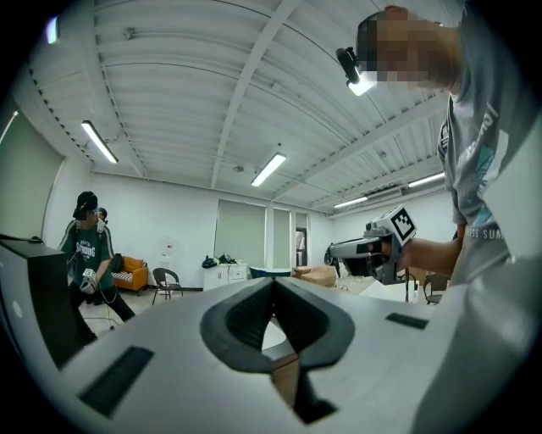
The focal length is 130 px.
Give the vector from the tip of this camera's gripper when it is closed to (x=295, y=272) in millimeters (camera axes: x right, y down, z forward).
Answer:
(697, 1583, 3458)

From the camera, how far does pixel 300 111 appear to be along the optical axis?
131.4 cm

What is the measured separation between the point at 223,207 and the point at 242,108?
260.9cm

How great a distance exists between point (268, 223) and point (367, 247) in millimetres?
3801

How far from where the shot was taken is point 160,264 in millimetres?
2107

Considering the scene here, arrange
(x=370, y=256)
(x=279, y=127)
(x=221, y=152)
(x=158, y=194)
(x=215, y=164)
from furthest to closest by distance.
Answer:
(x=158, y=194)
(x=215, y=164)
(x=221, y=152)
(x=279, y=127)
(x=370, y=256)

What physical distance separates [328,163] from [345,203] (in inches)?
82.72

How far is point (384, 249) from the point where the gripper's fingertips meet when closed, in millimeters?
237

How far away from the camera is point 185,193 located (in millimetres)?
2901

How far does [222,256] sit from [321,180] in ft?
10.180

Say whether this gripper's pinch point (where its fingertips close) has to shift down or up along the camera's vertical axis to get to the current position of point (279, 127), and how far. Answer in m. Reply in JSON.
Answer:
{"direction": "up", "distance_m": 1.325}

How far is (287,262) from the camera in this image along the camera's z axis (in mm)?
4142

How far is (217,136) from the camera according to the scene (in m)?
1.713

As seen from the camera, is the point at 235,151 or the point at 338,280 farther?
the point at 338,280

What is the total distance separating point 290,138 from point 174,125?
5.899ft

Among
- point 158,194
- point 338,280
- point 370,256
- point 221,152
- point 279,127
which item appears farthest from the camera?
point 338,280

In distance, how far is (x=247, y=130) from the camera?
1.648 m

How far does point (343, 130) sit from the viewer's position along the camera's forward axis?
152.9 cm

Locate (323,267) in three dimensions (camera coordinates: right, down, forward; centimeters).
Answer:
(136.7, 135.0, 316.8)

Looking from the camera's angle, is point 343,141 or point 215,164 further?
point 215,164

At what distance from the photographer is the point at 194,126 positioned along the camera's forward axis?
57.95 inches

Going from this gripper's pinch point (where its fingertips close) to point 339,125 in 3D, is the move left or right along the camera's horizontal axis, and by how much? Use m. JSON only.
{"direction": "right", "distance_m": 0.936}

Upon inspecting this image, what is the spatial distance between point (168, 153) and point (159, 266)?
2324 mm

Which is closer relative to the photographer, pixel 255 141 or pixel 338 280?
pixel 255 141

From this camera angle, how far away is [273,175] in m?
2.949

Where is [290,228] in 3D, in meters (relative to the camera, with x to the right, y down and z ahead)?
(0.630, 0.395, 4.435)

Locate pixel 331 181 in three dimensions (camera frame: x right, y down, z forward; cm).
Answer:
(155.3, -92.6, 310.3)
